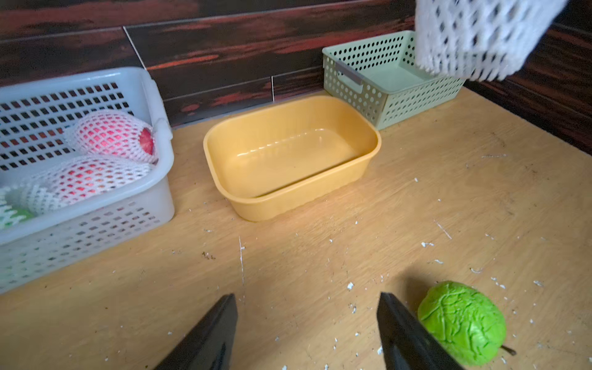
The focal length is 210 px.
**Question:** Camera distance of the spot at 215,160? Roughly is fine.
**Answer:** Somewhere near 29 cm.

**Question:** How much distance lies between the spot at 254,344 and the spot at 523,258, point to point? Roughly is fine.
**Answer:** approx 35 cm

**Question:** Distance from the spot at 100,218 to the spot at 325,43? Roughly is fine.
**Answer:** Somewhere around 49 cm.

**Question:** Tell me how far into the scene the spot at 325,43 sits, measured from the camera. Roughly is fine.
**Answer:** About 46 cm from the camera.

